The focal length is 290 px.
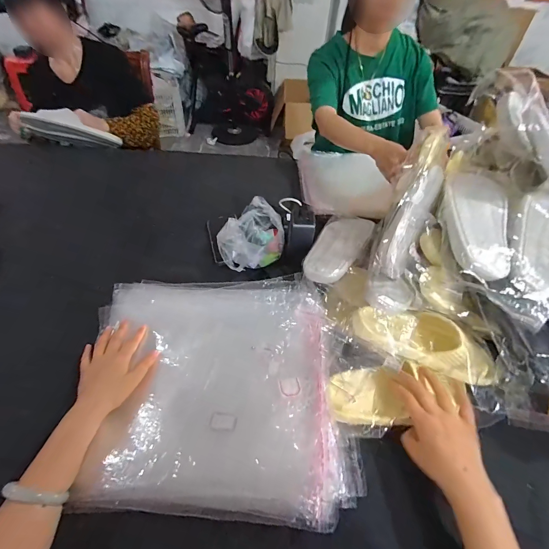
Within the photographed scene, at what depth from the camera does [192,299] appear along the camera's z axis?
542 millimetres

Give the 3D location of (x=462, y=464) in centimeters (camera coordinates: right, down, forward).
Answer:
(23.1, 23.4, 35.9)

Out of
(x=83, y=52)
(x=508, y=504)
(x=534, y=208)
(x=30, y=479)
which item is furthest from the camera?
(x=83, y=52)

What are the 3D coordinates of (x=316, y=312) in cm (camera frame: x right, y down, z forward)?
(7.4, 6.8, 51.9)

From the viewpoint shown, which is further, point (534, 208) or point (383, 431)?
point (534, 208)

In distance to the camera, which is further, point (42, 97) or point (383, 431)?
point (42, 97)

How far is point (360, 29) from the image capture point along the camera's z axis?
0.917 meters

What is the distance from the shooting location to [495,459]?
46.5cm

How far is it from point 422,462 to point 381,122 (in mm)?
1032

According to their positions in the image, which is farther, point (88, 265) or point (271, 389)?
point (88, 265)

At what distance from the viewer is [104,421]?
16.43 inches

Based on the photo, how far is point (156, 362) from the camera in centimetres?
49.0

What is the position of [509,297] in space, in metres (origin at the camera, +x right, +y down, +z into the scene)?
(0.341, 0.034, 0.424)

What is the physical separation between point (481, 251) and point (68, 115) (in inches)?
50.32

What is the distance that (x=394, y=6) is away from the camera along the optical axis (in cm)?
85.7

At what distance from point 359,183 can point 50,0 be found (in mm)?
1282

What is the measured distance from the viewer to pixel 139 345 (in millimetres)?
497

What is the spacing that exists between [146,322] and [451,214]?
0.581 m

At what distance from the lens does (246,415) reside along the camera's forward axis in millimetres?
429

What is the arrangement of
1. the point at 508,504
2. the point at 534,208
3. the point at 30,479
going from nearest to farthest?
1. the point at 30,479
2. the point at 508,504
3. the point at 534,208

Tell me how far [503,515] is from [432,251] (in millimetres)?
370

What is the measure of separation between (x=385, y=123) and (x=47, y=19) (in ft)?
4.222

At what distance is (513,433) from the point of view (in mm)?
455
